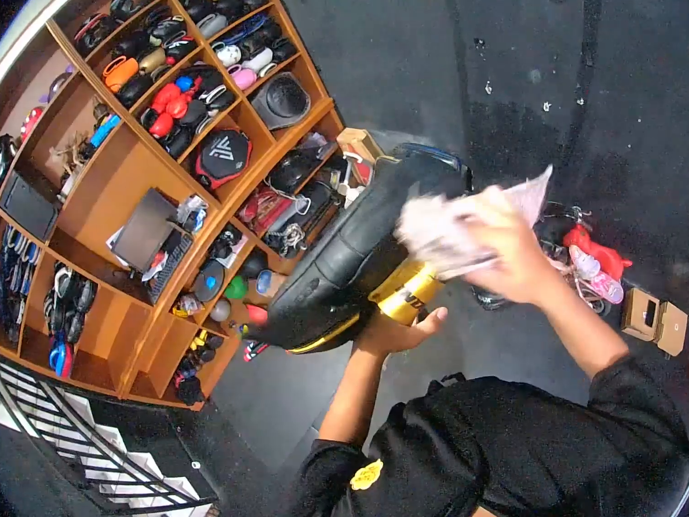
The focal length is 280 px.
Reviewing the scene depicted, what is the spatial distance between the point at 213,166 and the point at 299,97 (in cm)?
67.2

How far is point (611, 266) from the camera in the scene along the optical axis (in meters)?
0.994

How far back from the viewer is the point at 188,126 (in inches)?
44.10

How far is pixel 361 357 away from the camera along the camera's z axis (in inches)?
15.42

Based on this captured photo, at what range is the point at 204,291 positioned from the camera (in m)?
1.725

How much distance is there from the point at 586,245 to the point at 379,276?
1436 millimetres

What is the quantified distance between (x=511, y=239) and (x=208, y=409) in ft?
7.428

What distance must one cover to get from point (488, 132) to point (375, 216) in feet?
3.598

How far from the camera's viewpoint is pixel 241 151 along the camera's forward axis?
1477 mm

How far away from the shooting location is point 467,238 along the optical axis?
0.796 feet

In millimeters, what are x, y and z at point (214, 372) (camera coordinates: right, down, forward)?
(-993, 836, 1825)

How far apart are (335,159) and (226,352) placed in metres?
1.637

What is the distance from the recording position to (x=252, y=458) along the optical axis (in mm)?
1690

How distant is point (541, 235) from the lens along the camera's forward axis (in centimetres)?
124.6

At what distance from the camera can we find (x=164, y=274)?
1357 millimetres

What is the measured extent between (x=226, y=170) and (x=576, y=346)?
166.5 cm

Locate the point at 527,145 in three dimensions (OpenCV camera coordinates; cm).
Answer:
(78.0, -50.3, 95.7)

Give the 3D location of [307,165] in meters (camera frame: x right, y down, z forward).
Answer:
(-0.274, -0.677, 1.962)
